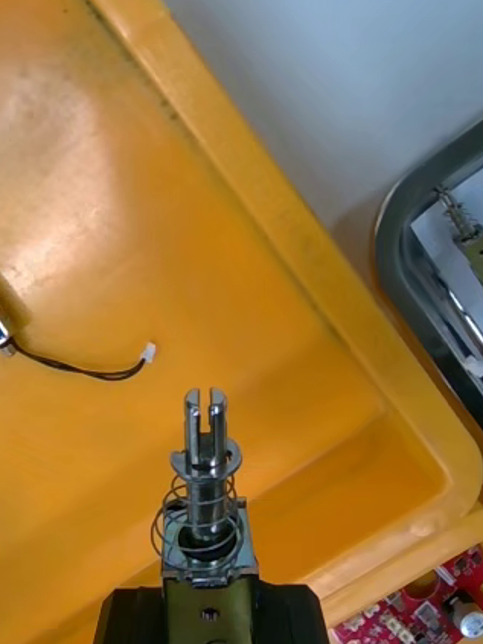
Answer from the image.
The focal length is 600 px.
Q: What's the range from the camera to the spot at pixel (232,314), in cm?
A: 28.0 centimetres
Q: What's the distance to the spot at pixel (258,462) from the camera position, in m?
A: 0.305 metres
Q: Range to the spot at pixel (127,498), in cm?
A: 30.8 centimetres
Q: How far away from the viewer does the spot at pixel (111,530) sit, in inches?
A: 12.4 inches
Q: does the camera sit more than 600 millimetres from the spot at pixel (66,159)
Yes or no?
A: No
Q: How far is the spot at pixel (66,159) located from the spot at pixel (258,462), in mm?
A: 172 millimetres
